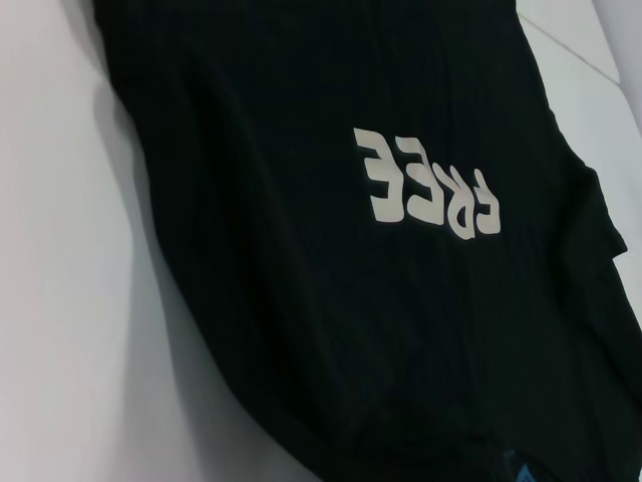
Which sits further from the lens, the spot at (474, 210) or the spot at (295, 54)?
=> The spot at (474, 210).
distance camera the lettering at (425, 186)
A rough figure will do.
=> 35 cm.
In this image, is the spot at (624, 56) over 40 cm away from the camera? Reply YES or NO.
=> YES.
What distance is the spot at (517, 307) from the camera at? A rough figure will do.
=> 39 cm.
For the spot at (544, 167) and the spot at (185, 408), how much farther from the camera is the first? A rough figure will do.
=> 31 cm.
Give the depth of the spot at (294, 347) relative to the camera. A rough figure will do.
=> 22 cm.
